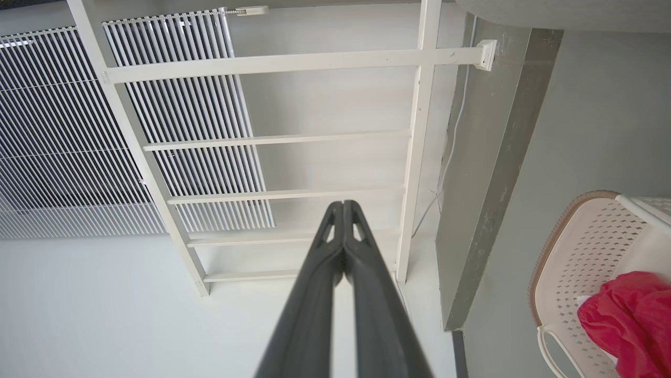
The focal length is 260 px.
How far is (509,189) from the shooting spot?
0.700 meters

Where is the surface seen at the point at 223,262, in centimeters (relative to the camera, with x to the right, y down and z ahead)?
(-48.2, 32.3, 111.6)

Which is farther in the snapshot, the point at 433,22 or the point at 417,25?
the point at 417,25

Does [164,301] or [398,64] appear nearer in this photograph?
[398,64]

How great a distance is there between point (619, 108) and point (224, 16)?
38.13 inches

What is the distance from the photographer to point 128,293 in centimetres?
111.0

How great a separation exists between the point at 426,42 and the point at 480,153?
1.109 feet

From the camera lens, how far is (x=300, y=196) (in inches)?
33.75

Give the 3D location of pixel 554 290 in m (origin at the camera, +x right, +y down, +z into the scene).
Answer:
(0.393, 0.181, 0.445)

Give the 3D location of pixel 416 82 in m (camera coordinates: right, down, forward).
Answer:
(0.225, -0.290, 0.702)

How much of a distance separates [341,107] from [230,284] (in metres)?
0.878

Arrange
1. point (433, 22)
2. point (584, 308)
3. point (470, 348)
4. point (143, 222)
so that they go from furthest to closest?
point (143, 222)
point (470, 348)
point (433, 22)
point (584, 308)

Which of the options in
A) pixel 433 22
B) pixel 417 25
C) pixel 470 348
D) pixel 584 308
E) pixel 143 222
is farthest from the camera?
pixel 143 222

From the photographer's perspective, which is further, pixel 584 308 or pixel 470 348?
pixel 470 348

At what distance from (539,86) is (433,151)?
0.503 metres

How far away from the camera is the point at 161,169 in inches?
33.14

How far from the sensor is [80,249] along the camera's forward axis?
3.803 ft

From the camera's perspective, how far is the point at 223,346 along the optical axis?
3.448ft

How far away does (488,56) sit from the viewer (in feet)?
2.118

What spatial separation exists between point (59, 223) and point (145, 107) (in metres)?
0.951

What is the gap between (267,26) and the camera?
2.718 feet

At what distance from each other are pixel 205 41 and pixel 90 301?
48.12 inches

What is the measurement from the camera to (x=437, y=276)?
1103 mm
